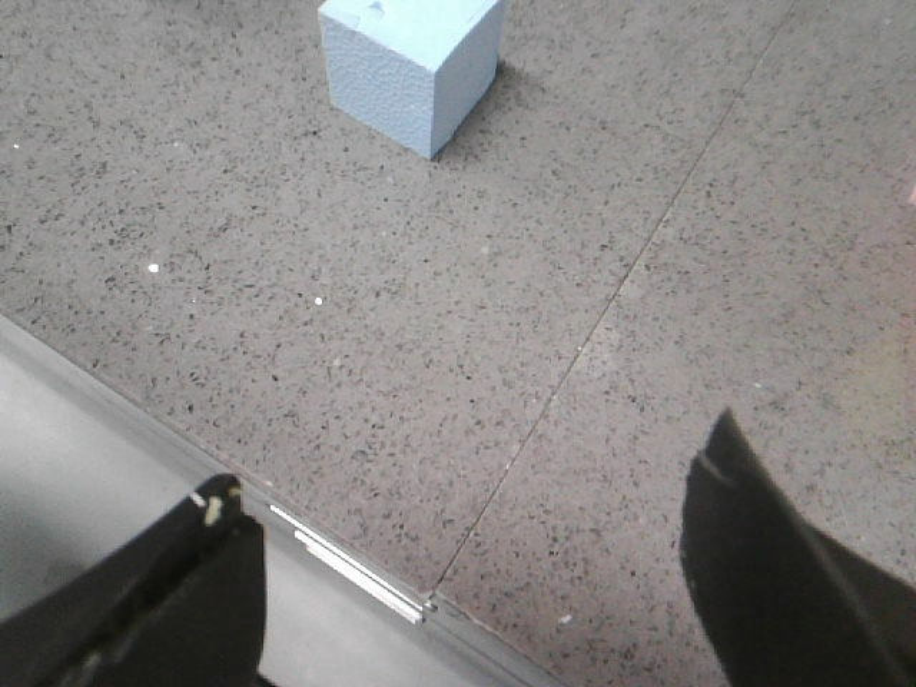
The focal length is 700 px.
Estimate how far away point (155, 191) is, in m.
0.33
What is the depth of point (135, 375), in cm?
29.2
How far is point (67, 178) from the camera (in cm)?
32.7
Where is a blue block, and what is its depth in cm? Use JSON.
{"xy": [411, 63], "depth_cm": 29.5}
